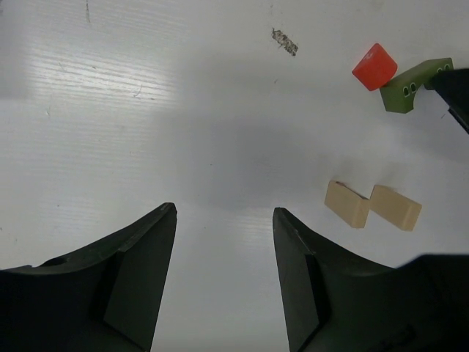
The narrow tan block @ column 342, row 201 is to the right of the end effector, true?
Yep.
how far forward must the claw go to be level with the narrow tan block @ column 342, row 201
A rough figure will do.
About 9 centimeters.
